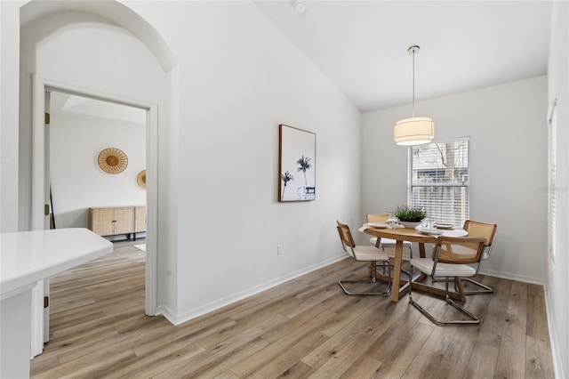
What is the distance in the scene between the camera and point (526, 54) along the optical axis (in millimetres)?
3072

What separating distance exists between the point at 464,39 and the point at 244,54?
100 inches

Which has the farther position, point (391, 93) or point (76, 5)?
point (391, 93)

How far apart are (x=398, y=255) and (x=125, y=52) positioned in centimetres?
342

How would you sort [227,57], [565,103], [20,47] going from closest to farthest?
[565,103] < [20,47] < [227,57]

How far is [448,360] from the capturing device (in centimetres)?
187

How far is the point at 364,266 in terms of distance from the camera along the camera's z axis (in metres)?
4.14

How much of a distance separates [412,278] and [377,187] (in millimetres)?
1819

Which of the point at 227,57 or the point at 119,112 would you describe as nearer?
the point at 227,57

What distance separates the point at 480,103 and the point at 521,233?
75.2 inches

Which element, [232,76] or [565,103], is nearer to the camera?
[565,103]

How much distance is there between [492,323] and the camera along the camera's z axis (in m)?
2.38

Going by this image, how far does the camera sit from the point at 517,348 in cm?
201

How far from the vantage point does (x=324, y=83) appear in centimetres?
419

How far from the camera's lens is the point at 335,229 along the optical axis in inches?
176

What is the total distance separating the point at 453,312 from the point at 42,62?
13.7ft

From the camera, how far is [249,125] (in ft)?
9.92

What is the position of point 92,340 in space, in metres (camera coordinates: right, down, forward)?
(-1.56, 1.22, 2.10)

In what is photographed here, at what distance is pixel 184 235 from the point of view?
245 cm

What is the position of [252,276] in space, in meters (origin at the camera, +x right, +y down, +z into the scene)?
(-0.37, 1.03, 3.08)

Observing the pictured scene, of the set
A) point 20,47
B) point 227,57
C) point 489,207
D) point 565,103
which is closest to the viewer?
point 565,103

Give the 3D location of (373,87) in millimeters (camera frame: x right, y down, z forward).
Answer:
(1470, -1675, 4262)

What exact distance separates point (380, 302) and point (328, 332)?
2.89 feet
